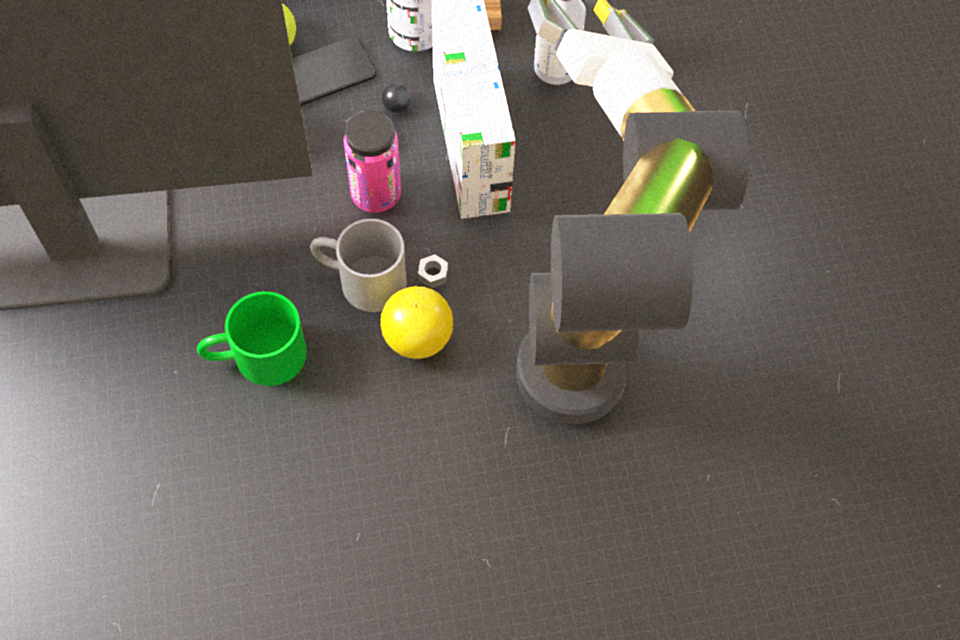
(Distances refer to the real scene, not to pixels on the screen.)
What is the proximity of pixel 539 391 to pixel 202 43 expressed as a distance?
1.683 ft

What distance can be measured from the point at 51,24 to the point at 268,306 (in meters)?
0.396

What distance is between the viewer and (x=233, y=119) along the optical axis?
1.332 meters

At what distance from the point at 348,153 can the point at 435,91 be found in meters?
0.229

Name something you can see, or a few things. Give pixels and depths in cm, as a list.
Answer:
- phone (332,69): 162.4 cm
- jar (372,161): 143.4 cm

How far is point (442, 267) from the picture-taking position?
1484mm

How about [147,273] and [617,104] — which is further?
[147,273]

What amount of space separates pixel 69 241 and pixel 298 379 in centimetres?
31.1

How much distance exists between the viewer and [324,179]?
61.29 inches

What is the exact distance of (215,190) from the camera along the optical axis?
1547mm

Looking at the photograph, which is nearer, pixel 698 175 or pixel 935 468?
pixel 698 175

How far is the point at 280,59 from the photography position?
1.255 m

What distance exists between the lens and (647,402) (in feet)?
4.685

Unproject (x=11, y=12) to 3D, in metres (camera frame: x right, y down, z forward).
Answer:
(-0.428, -0.281, 1.149)

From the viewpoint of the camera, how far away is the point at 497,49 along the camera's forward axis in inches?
65.13

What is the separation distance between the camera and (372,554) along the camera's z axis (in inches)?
52.82

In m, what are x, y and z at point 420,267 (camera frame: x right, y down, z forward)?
(-0.070, -0.062, 1.483)

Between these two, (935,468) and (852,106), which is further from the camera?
(852,106)
